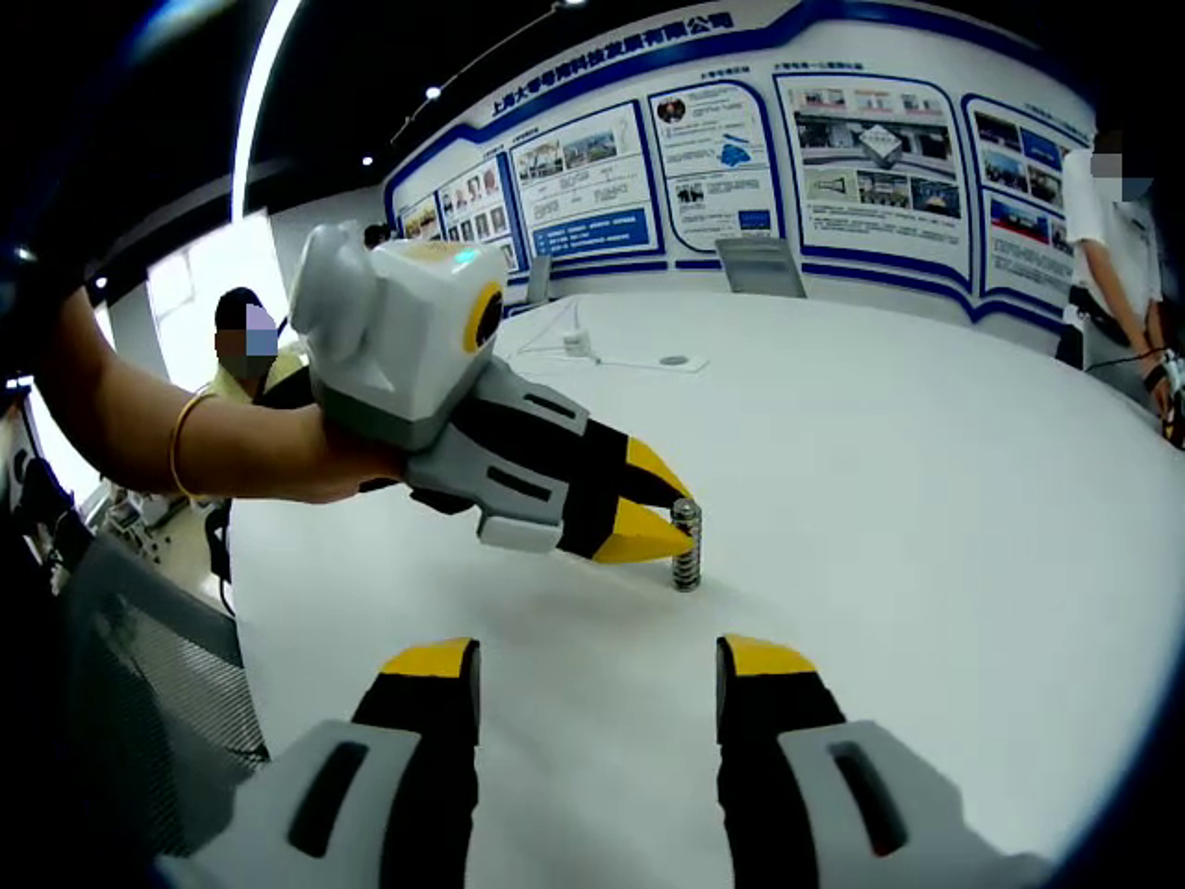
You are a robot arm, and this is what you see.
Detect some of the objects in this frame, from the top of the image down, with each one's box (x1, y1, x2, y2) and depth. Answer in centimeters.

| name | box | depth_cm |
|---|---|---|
| blue white poster board | [648, 81, 781, 254] | 167.2 |
| blue white poster board | [511, 102, 663, 259] | 216.7 |
| blue white poster board | [437, 154, 526, 272] | 280.6 |
| blue white poster board | [400, 193, 443, 241] | 337.1 |
| gray office chair | [717, 237, 807, 298] | 130.8 |
| gray office chair | [526, 254, 552, 306] | 263.7 |
| white power adapter | [563, 328, 594, 357] | 59.4 |

